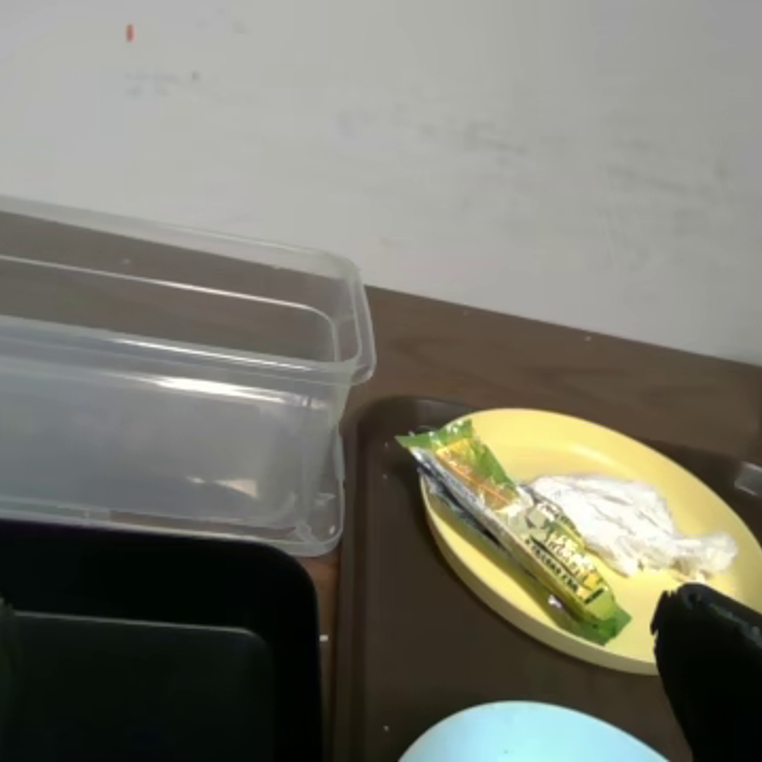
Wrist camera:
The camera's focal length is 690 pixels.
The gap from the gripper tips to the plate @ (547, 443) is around 14.0 inches.
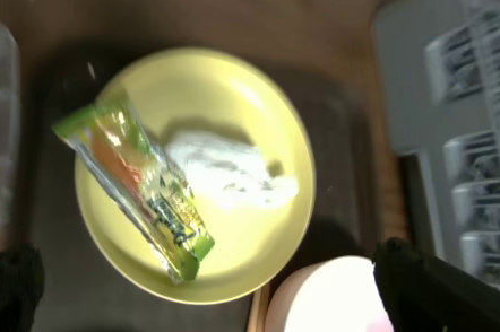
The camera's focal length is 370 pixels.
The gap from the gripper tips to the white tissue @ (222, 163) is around 6.7 inches.
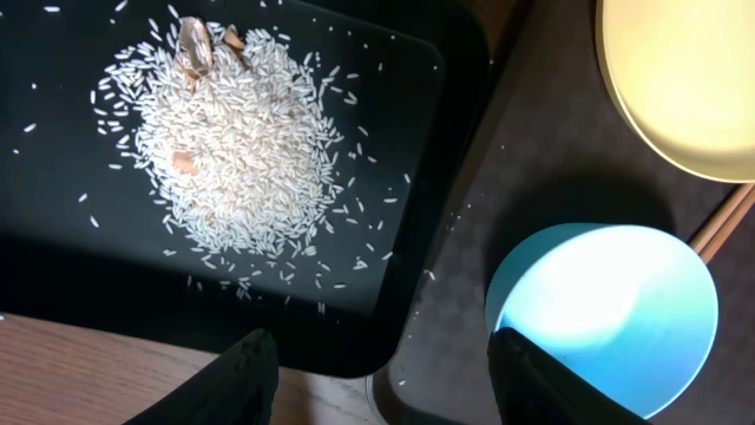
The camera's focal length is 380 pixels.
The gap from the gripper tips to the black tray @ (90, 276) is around 7.8 inches.
